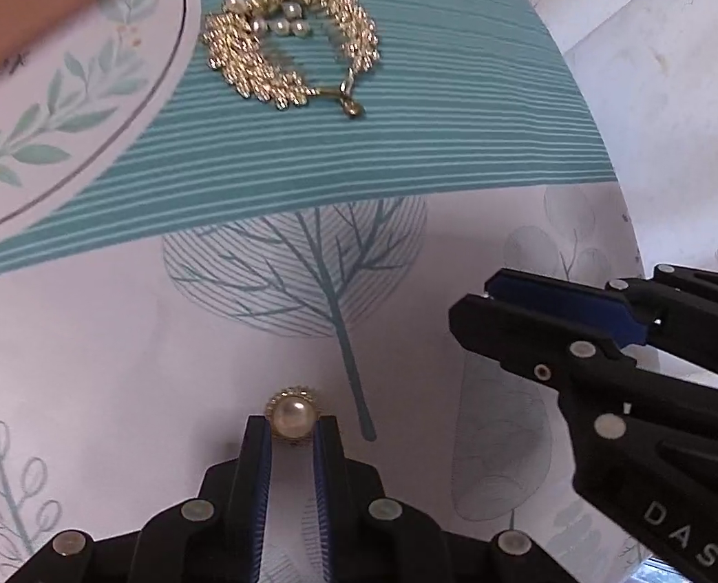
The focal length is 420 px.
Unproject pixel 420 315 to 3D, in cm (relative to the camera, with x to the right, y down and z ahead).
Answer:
(2.3, 0.9, 15.8)

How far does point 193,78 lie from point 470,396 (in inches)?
6.48

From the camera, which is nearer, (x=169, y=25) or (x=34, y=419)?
(x=34, y=419)

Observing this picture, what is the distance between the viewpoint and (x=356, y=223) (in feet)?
0.51

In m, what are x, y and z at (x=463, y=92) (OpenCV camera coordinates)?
(0.054, -0.097, 0.188)

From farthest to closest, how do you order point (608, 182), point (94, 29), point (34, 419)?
1. point (608, 182)
2. point (94, 29)
3. point (34, 419)

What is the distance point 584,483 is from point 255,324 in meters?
0.11

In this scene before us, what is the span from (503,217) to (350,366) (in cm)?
9.8

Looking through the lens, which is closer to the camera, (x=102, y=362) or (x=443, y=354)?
(x=102, y=362)

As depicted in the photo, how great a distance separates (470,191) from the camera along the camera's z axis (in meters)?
0.18

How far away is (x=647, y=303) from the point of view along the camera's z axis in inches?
4.55

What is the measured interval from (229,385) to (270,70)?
11.7 centimetres

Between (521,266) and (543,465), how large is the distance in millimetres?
92

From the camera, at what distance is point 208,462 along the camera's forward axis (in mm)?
122

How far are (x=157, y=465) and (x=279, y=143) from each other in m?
0.12

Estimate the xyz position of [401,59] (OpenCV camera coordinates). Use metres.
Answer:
(0.023, -0.109, 0.178)

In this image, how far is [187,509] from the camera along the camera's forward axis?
7.1cm

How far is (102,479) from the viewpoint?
0.354ft

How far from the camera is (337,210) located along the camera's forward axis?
15.2cm

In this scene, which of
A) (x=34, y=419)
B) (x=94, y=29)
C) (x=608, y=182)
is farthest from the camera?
(x=608, y=182)

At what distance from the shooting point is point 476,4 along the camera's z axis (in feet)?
0.69

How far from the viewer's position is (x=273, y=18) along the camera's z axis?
0.15m
